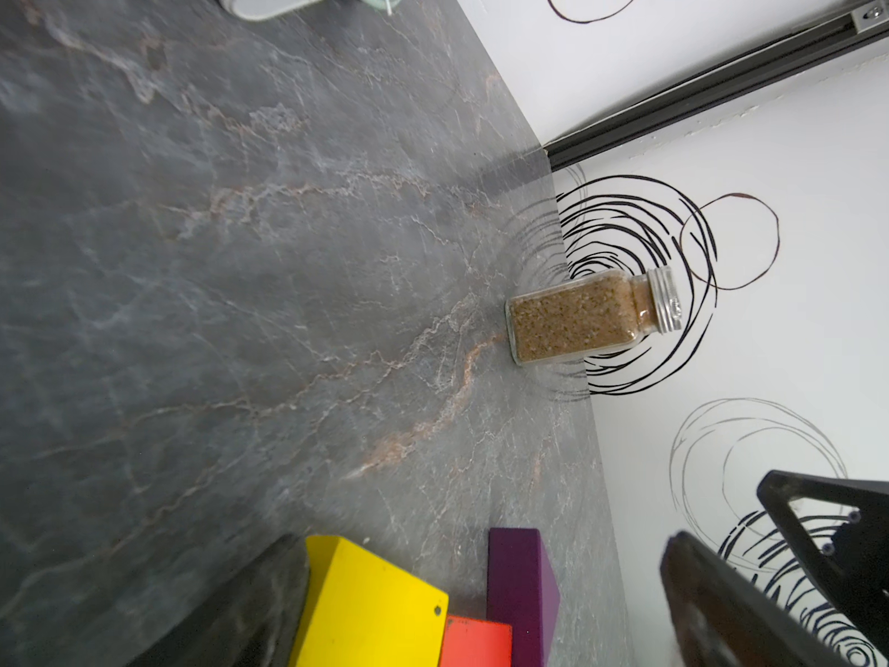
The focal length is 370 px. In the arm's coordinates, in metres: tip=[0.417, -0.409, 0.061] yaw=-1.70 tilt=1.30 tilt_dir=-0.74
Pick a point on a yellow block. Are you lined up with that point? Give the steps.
Yellow block: at (367, 601)
Where the gripper would land if lowered vertically: (367, 545)
Error right in the picture ≈ 0.003 m
Error up in the picture ≈ -0.014 m
Picture right, in the arm's axes = (cos(yaw), sin(yaw)) = (cos(-1.70), sin(-1.70)) = (-0.129, -0.992)
Picture up, in the arm's axes = (-sin(yaw), cos(yaw)) = (0.992, -0.129)
Move = error right * picture right + error up * picture up = 0.003 * (-0.129, -0.992) + (-0.014) * (0.992, -0.129) = (-0.014, -0.001) m
Goal = tip + move = (0.417, -0.409) + (-0.014, -0.001) = (0.403, -0.410) m
Distance to move = sqrt((-0.014)^2 + (-0.001)^2) = 0.014 m
Lined up (within 0.02 m)? 0.014 < 0.02, so yes
